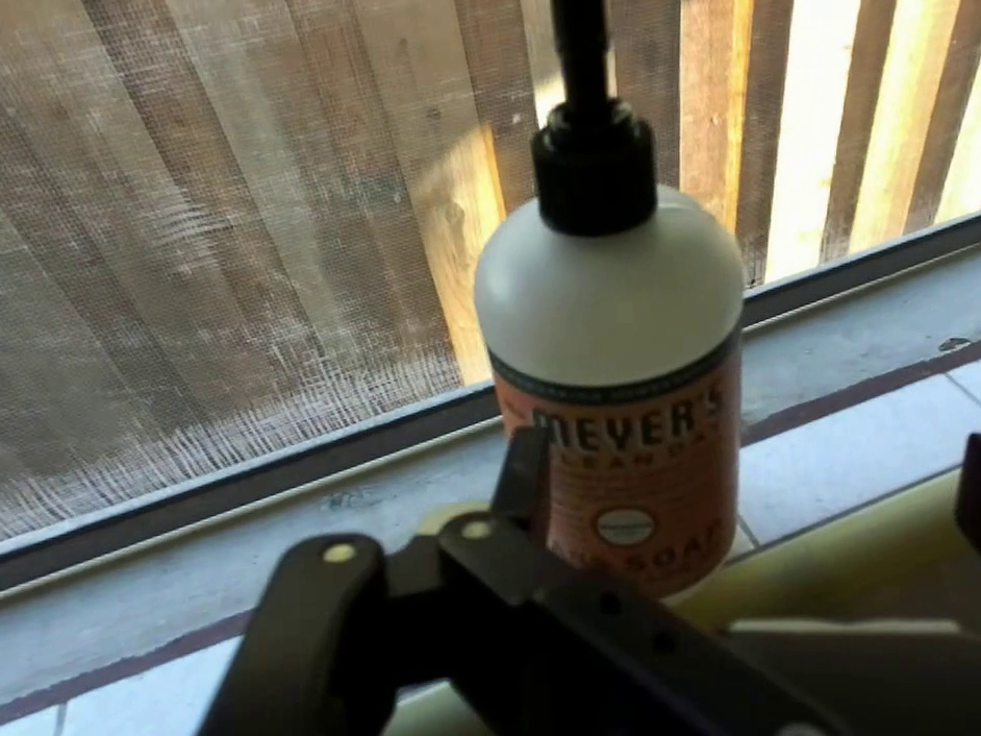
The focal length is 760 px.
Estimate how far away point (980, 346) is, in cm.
35.1
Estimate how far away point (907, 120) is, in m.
0.389
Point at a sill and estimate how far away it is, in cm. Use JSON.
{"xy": [139, 609], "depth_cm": 30.6}
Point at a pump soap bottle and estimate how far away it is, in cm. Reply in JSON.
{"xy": [611, 268], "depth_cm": 16.9}
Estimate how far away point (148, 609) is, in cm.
30.5
